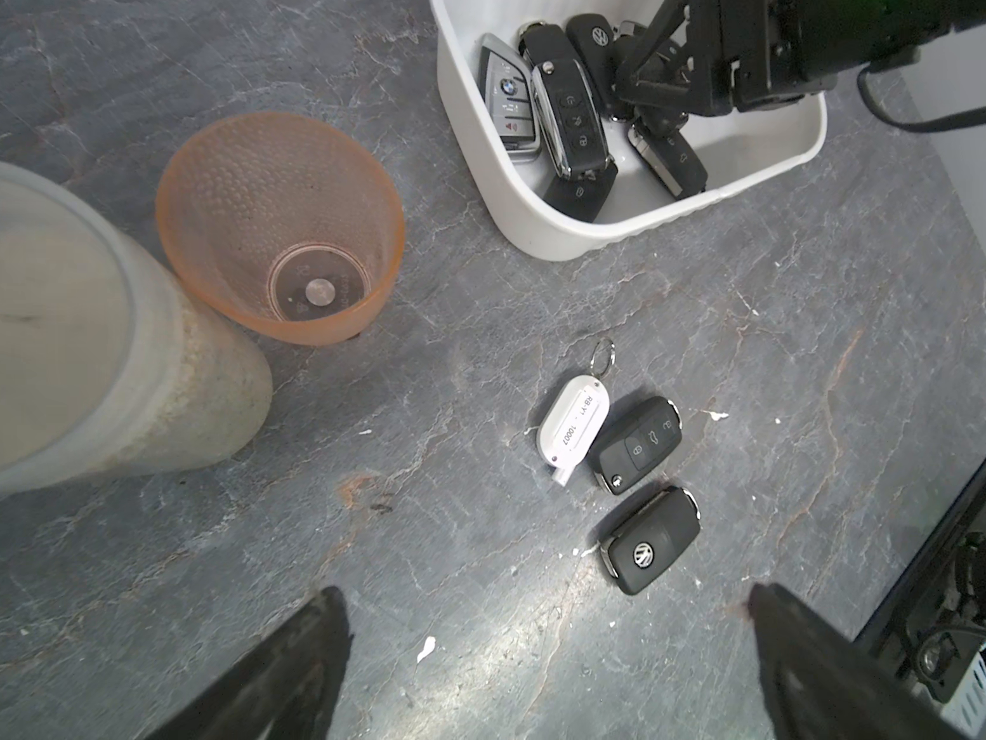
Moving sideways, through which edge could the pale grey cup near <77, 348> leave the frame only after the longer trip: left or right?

Right.

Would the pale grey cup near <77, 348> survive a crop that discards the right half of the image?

Yes.

